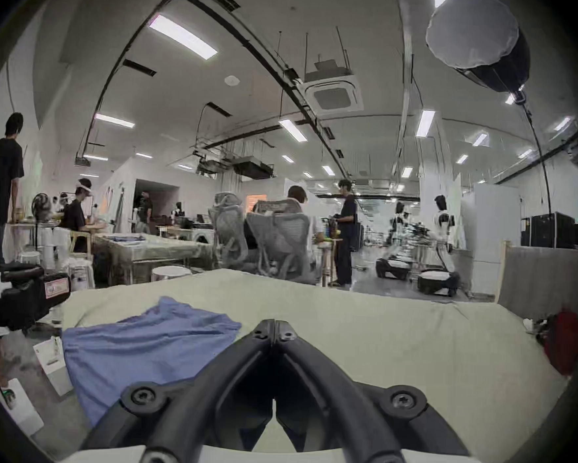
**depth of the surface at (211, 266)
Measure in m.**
About 2.334 m from the camera.

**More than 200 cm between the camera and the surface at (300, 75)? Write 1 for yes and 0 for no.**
1

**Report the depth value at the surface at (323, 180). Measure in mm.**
Looks like 8493 mm.

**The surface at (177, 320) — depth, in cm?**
Roughly 50.4 cm from the viewpoint.

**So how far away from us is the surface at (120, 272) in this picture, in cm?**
I'd estimate 139.6 cm.

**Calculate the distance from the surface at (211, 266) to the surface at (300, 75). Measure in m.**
Straight line: 5.360 m.

